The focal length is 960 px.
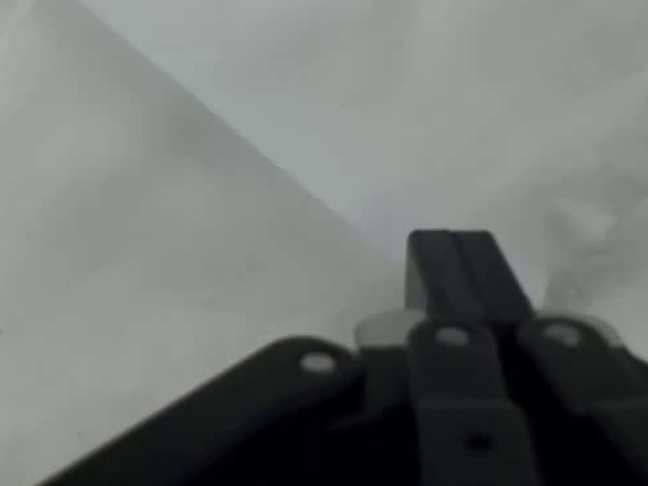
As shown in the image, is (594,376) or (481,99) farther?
(481,99)

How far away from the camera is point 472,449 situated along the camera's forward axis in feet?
0.324

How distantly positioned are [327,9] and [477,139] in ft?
0.144

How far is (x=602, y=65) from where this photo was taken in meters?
0.204

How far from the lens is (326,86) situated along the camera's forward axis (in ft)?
0.649

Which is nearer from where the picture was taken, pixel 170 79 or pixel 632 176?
pixel 170 79

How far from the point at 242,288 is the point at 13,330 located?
0.051 meters

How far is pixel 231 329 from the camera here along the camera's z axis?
22.0cm

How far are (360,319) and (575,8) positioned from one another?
8.3 centimetres

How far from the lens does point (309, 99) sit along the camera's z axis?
0.651 ft

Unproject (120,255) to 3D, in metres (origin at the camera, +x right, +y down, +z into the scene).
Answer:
(-0.044, 0.003, 0.208)

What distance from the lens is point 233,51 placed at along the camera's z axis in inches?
7.56

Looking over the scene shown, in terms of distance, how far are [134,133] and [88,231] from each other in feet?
0.080

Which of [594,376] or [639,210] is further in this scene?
[639,210]

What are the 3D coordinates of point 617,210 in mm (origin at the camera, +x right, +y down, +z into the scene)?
(66, -8, 220)

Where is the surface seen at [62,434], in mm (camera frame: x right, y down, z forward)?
(-61, 44, 226)

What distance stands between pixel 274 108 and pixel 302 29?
0.057 feet

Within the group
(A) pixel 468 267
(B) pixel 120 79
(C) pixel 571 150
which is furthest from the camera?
(C) pixel 571 150

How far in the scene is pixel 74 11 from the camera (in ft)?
0.605

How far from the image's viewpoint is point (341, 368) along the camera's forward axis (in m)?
0.121

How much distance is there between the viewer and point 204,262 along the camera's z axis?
211mm

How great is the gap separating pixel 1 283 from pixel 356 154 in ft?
0.268

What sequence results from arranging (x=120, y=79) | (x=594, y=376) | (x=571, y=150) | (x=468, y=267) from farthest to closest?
(x=571, y=150) > (x=120, y=79) > (x=468, y=267) > (x=594, y=376)
